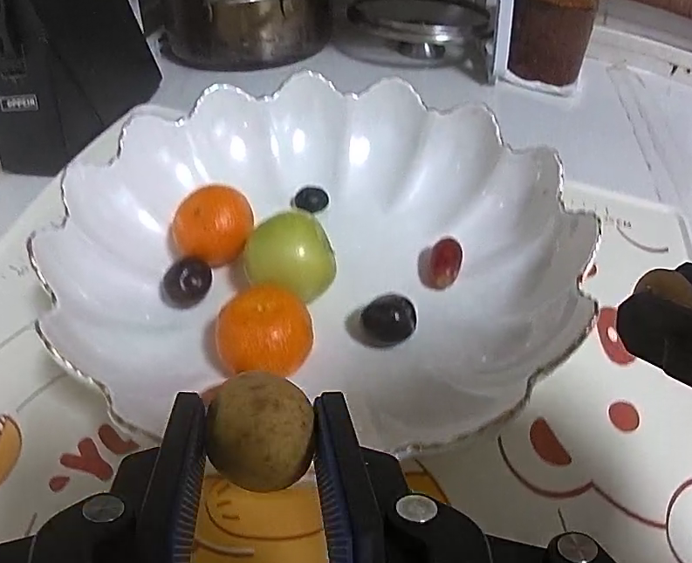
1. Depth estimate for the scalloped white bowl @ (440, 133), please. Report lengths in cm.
34.6 cm.
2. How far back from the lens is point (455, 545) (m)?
0.072 m.
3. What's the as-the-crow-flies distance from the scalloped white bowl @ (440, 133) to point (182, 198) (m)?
0.174 m.
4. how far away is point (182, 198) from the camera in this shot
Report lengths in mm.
326 mm.
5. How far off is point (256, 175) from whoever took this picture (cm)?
35.3 cm.
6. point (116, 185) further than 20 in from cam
Nope.
